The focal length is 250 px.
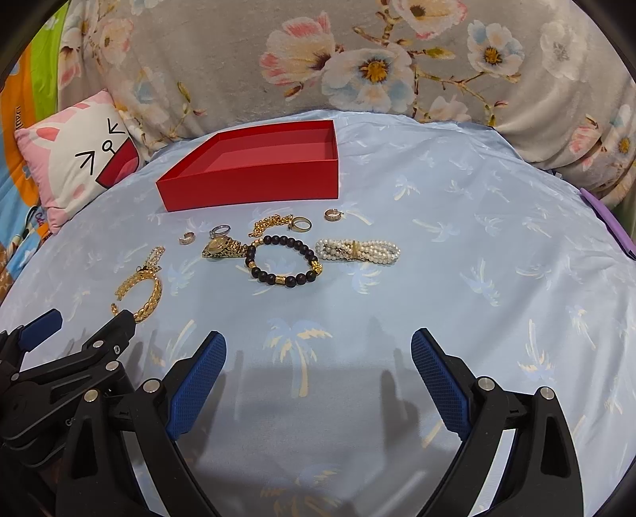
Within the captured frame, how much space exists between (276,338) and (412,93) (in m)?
0.61

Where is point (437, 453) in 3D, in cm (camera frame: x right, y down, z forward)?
(6.3, 9.8, 9.2)

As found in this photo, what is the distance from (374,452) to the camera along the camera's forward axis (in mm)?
98

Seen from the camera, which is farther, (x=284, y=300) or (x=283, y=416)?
(x=284, y=300)

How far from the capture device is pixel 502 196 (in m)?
0.29

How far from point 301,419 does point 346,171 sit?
0.32 m

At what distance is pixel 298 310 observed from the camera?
16.8cm

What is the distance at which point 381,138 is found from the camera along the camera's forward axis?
0.42m

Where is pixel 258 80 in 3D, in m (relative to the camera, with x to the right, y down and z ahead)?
(-0.145, -0.446, 0.450)

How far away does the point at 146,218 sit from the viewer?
0.29 meters

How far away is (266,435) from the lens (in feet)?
0.35

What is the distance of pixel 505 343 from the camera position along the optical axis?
13.3cm

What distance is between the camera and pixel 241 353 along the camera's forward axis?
0.14 metres

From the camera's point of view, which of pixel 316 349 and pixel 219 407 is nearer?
pixel 219 407

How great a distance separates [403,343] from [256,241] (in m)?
0.15

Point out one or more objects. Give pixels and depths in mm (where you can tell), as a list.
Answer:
- gold hoop (187, 238)
- red box (254, 183): 267 mm
- black bead bracelet (284, 260)
- pearl bracelet (357, 250)
- gold ring (301, 224)
- silver ring (220, 230)

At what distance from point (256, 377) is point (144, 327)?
0.11 m
